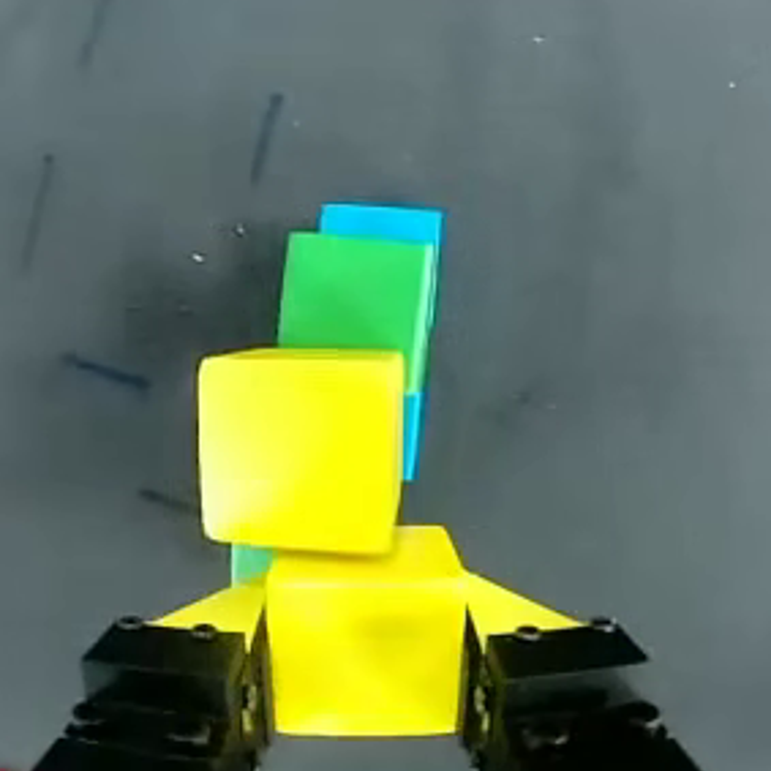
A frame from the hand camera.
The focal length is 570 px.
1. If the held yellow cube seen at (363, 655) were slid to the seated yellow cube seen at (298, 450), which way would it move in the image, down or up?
Up.
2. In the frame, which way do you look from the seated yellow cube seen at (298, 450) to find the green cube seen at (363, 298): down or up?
Up.
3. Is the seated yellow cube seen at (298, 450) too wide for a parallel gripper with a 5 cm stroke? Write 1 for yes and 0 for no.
0
